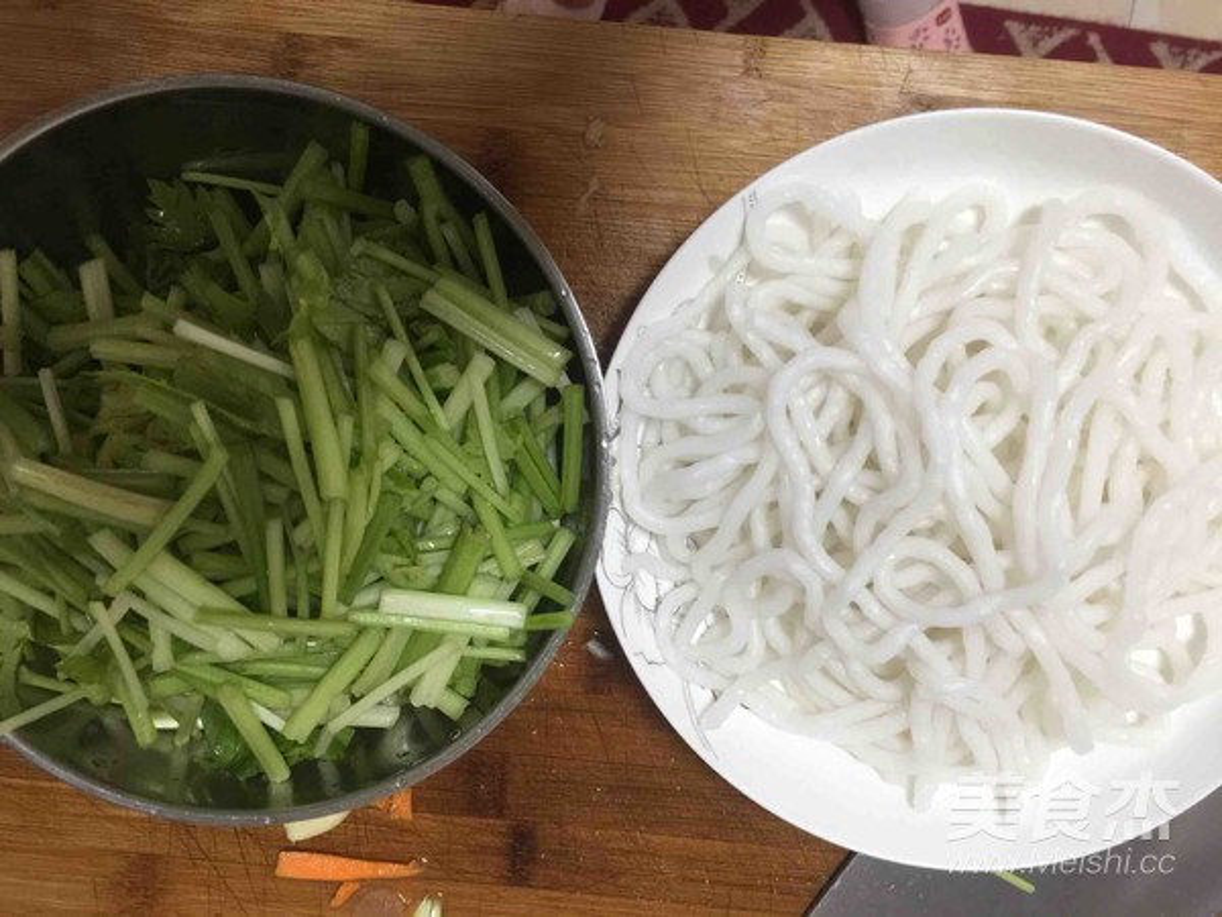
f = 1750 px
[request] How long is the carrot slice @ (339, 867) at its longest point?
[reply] around 0.048 m
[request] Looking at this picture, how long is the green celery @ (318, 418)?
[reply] around 0.047 m
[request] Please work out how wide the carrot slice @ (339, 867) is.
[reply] around 0.008 m
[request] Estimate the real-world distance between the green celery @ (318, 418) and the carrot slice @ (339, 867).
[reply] around 0.167 m
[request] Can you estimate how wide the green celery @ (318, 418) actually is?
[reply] around 0.008 m
